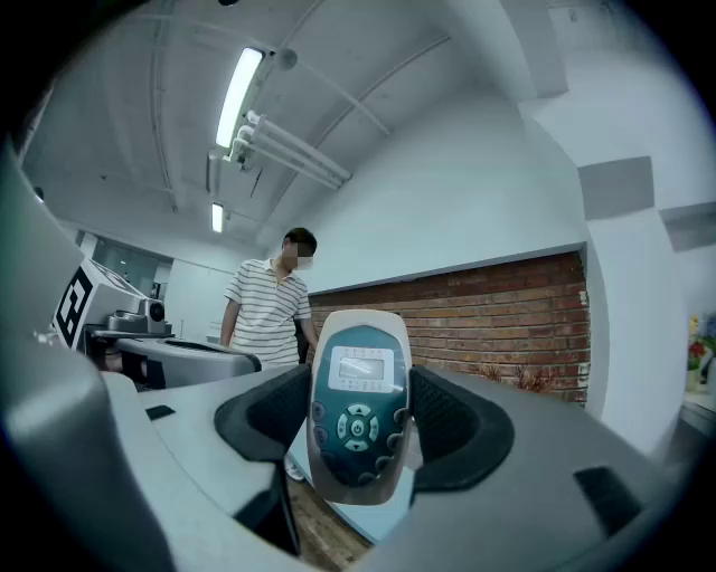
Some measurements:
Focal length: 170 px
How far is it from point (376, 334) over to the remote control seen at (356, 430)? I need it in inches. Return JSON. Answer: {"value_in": 2.1}
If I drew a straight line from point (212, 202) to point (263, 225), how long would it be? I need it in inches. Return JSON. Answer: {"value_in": 49.6}
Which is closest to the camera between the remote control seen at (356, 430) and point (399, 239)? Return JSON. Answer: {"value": "remote control seen at (356, 430)"}
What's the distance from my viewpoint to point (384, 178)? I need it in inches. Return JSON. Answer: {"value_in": 54.9}
